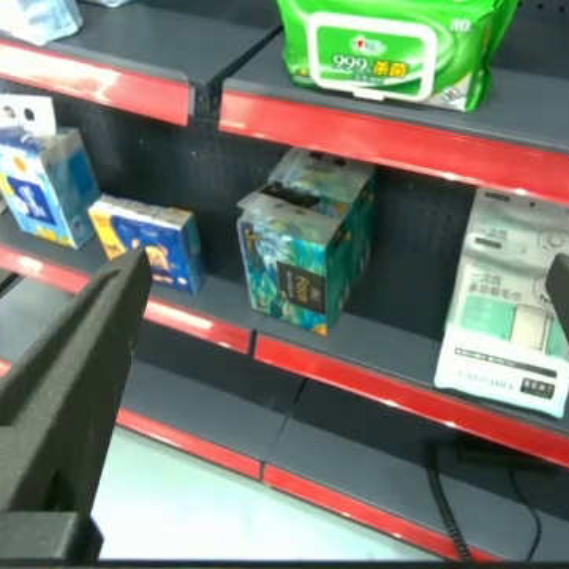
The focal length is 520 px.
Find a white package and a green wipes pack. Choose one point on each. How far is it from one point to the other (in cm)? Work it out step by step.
White package: at (514, 301), depth ≈ 70.0 cm
Green wipes pack: at (386, 46), depth ≈ 43.1 cm
Difference in the image plane ≈ 30.3 cm
Depth difference = 70.0 − 43.1 = 26.9 cm
Total distance = √(difference in the image plane² + depth difference²) = √(30.3² + 26.9²) = 40.5 cm
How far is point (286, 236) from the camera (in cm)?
64.9
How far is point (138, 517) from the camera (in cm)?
98.2
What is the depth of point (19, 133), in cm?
78.5
